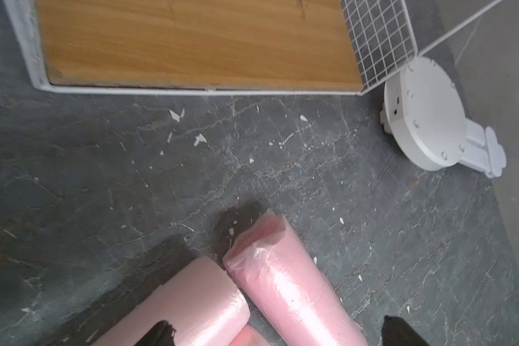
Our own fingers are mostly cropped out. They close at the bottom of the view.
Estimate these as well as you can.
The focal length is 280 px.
### whats the distance to the pale pink roll at pixel <268, 260> from the gripper fingers
In cm, please. Return JSON.
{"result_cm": 8.8}

